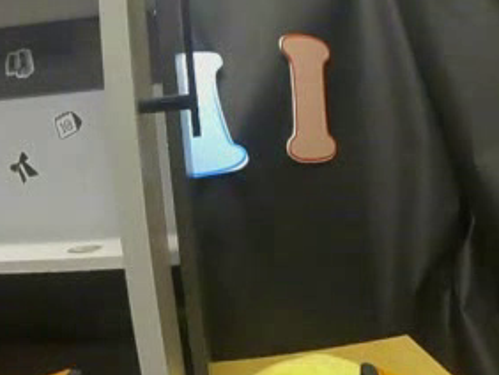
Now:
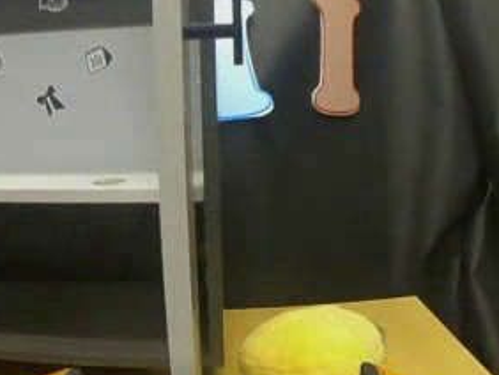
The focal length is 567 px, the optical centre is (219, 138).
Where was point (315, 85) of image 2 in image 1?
[290, 134]
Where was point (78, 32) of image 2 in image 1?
[47, 98]
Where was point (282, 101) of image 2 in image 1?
[257, 153]
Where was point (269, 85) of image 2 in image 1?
[243, 138]
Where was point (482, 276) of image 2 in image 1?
[472, 309]
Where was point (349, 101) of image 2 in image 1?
[324, 147]
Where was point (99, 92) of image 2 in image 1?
[71, 158]
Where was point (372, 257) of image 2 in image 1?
[359, 300]
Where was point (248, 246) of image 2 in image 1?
[232, 301]
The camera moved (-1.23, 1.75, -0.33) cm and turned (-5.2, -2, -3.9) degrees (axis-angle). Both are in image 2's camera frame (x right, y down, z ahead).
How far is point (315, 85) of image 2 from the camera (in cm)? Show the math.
In image 1: (290, 134)
Lens distortion: too large to triangulate
Depth ≈ 115.9 cm
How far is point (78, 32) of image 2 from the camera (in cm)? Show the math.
In image 1: (47, 98)
Lens distortion: too large to triangulate
Depth ≈ 81.6 cm
